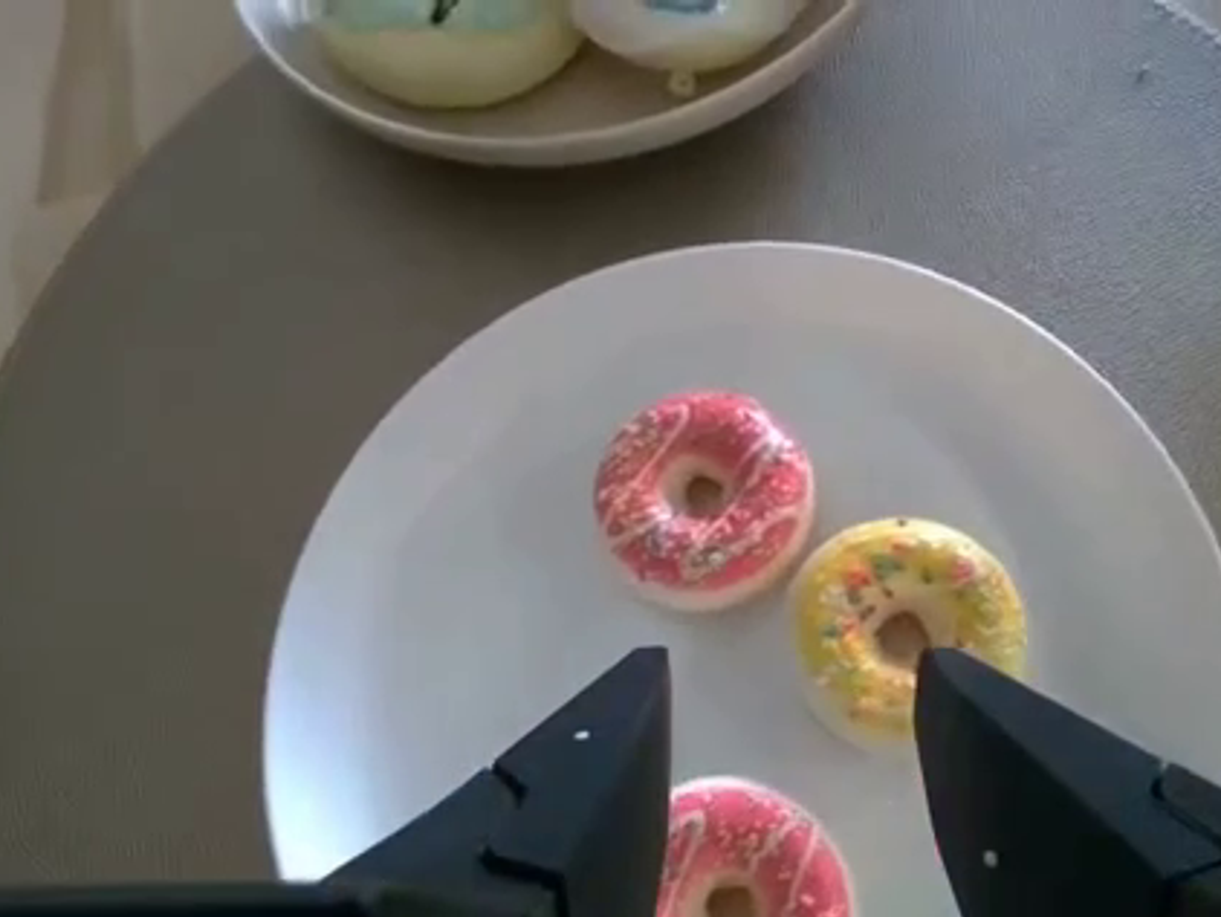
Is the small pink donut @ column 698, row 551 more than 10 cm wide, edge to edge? No.
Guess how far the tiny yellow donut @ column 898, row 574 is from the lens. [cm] Approx. 18.7 cm.
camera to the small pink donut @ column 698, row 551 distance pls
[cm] Approx. 19.6 cm.
